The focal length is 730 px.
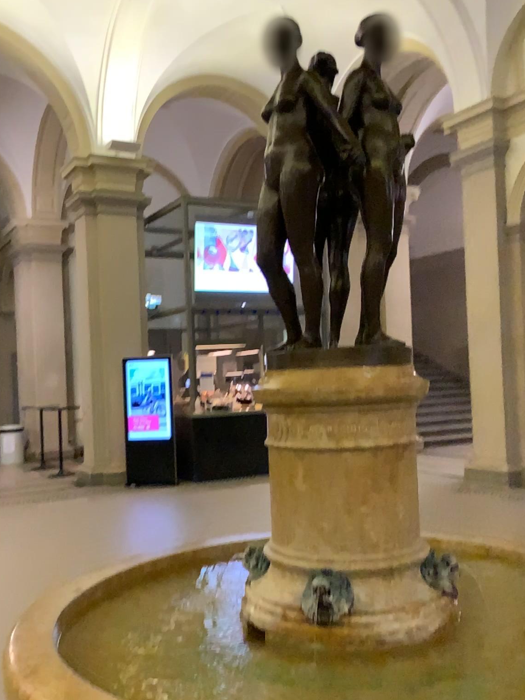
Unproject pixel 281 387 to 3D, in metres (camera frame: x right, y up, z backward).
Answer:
(0.05, -0.10, -2.06)

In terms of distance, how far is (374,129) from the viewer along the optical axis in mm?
2148

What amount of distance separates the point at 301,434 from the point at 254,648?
635mm

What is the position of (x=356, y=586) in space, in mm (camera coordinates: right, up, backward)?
(258, -644, -1987)

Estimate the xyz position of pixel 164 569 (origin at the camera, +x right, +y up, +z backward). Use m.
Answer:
(-0.38, -0.84, -2.79)

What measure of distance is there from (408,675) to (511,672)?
0.27m

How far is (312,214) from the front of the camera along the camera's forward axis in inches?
82.1

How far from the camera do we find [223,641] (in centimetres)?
216

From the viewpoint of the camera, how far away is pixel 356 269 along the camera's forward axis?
2154 millimetres

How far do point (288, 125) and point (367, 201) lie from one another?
0.34m

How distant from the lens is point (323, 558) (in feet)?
6.59

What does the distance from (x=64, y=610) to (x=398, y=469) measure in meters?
1.14

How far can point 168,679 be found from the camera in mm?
1983

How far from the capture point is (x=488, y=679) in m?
1.93

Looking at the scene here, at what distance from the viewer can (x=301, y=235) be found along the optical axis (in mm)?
2095

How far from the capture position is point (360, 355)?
6.71 ft
